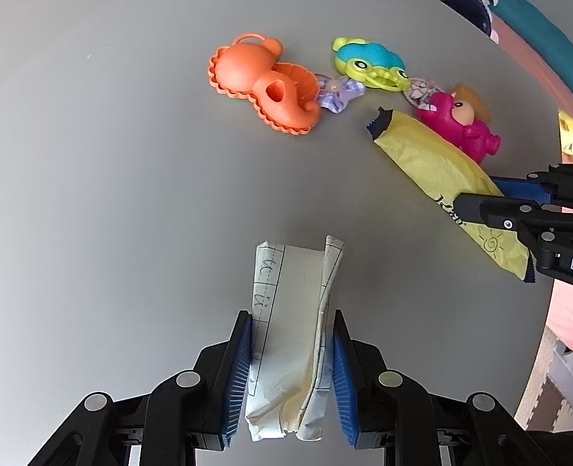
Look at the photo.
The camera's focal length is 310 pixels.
What's the camera depth reading for point (461, 286)?
[A] 30cm [B] 17cm
=> B
Point (223, 428) — depth?
[A] 3cm [B] 6cm
=> B
Can you tell me whether point (66, 52) or point (40, 268) is closer to the camera?
[A] point (40, 268) [B] point (66, 52)
=> A
I'd like to know the distance between point (223, 428) and point (461, 286).
[A] 32cm [B] 63cm [C] 16cm [D] 8cm
=> C
Please tell me whether point (544, 236) or point (440, 176) is farther from the camera.
[A] point (440, 176) [B] point (544, 236)
=> A
Quick one: depth of point (216, 203)?
[A] 29cm [B] 15cm [C] 4cm [D] 8cm
=> B
